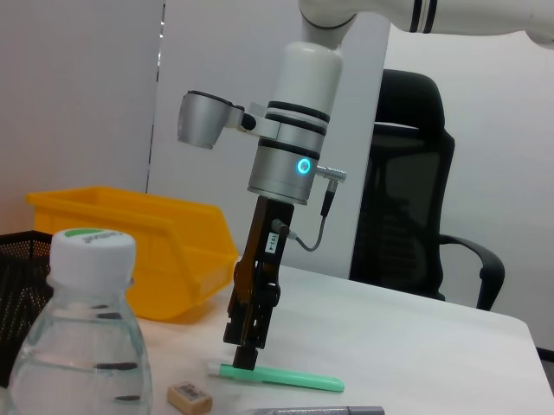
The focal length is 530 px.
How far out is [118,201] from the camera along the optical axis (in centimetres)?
70.6

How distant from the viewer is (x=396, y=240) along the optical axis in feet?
6.155

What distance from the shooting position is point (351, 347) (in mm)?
596

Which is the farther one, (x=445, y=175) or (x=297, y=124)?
(x=445, y=175)

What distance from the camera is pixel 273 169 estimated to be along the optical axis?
0.443 metres

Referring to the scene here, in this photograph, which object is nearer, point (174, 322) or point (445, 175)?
point (174, 322)

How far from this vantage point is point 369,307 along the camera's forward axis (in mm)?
747

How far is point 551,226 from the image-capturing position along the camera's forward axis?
2400 millimetres

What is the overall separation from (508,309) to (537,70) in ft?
3.596

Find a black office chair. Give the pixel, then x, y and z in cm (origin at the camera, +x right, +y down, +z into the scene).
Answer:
(415,217), at (51.2, 2.7, 186.6)

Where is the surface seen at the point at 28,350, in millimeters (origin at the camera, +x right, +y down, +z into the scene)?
(-94, 55, 207)

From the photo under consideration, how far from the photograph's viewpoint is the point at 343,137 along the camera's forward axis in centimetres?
89.6

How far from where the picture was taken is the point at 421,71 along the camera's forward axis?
2.435 meters

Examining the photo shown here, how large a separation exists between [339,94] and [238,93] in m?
0.175

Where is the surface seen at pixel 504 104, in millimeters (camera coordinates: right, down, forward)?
(1037, -471, 2367)

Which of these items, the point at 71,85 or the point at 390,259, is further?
the point at 390,259

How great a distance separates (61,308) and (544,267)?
2.610 m

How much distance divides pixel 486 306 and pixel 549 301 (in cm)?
117.7
